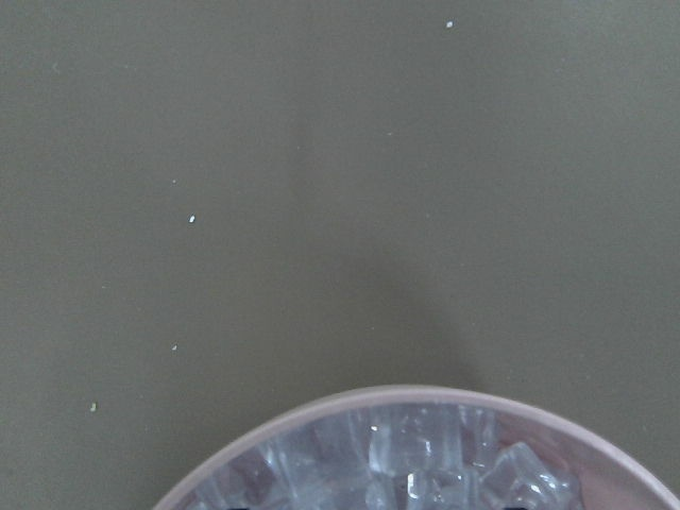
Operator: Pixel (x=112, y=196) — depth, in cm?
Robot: 23.1 cm
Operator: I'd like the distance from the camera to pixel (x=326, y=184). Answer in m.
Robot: 0.233 m
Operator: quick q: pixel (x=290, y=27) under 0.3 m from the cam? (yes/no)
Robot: yes
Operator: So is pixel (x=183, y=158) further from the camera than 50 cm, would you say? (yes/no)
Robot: no
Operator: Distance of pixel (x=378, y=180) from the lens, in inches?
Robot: 9.2 in
